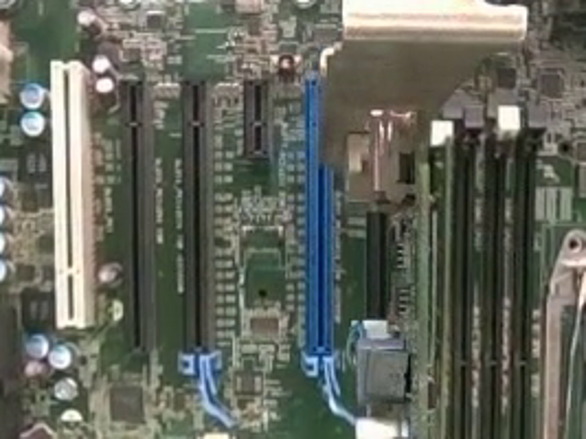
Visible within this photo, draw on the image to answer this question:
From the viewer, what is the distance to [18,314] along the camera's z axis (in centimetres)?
29.5

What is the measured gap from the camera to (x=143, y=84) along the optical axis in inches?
11.62

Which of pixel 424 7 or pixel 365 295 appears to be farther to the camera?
pixel 365 295

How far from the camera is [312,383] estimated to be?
11.54 inches

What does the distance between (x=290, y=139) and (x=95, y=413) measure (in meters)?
0.115

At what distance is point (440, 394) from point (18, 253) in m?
0.150

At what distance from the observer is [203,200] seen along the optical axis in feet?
0.976

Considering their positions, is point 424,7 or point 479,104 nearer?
point 424,7

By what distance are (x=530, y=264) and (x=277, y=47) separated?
112 mm

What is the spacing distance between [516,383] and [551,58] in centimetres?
11.0

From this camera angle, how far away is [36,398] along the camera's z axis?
0.967ft

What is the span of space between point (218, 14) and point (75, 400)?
0.139 meters

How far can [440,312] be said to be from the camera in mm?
288

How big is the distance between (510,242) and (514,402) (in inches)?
2.16

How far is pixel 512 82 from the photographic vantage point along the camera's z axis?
297mm

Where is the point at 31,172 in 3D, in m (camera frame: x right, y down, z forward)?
(-0.087, -0.015, 0.298)

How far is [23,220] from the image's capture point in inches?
11.76

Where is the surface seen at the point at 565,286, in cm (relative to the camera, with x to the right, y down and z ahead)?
(9.3, 2.3, 29.1)

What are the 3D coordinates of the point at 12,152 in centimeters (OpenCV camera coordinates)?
(-9.4, -2.2, 30.0)

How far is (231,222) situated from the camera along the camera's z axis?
0.298 m
